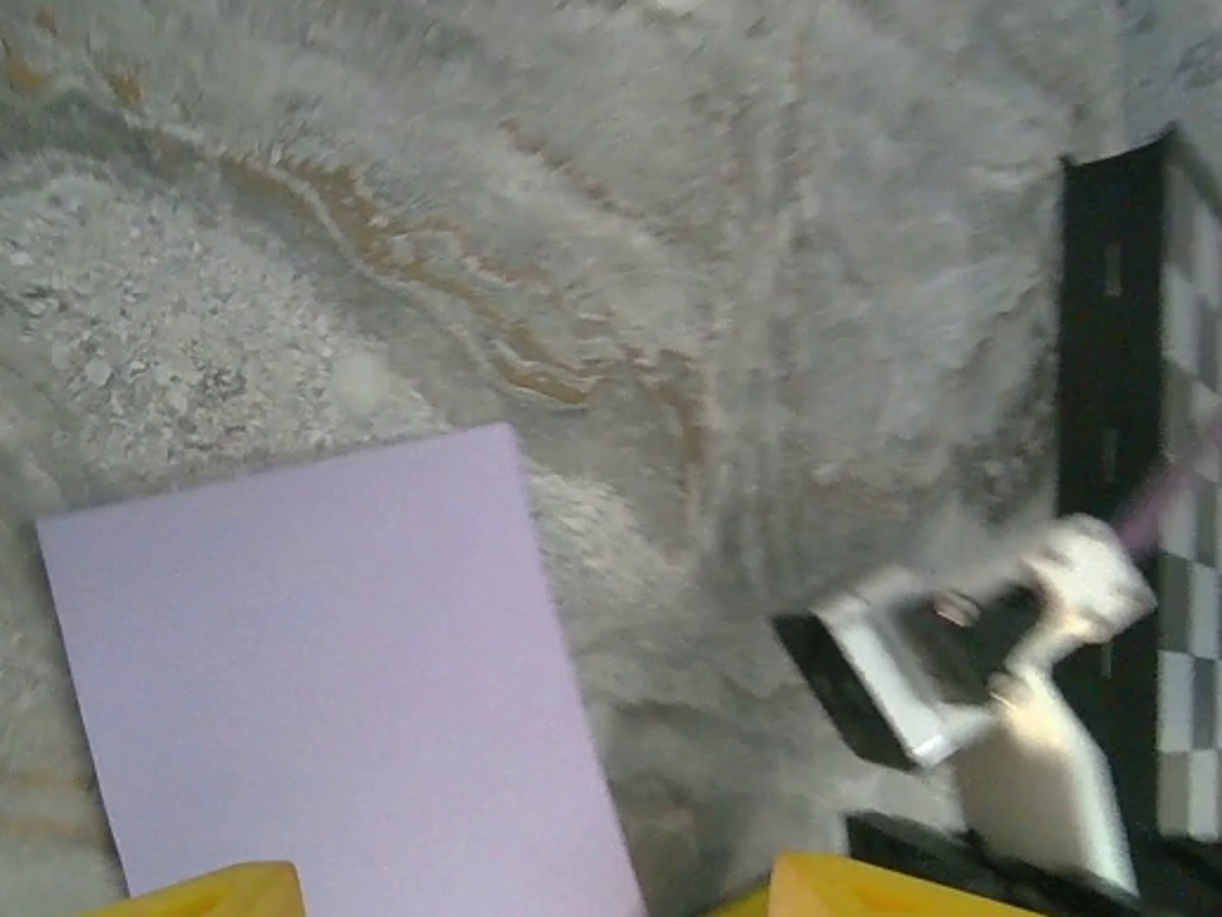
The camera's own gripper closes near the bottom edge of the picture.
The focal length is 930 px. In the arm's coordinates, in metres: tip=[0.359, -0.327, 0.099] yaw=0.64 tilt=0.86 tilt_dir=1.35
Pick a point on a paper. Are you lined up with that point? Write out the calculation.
Paper: pixel (320, 658)
Going straight down, the gripper lands at: (207, 794)
Offset right in the image ≈ 0.020 m
Offset up in the image ≈ 0.022 m
Image right, in the arm's axes = (cos(yaw), sin(yaw)) = (cos(0.64), sin(0.64)) = (0.802, 0.597)
Image up, in the arm's axes = (-sin(yaw), cos(yaw)) = (-0.597, 0.802)
Move = offset right · image right + offset up · image up = 0.020 · (0.802, 0.597) + 0.022 · (-0.597, 0.802) = (0.003, 0.030) m
New position = tip + move = (0.359, -0.327) + (0.003, 0.030) = (0.362, -0.297) m
Length of the move = √(0.003² + 0.030²) = 0.030 m
Lined up (within 0.02 m)? 0.030 ≥ 0.02, so no
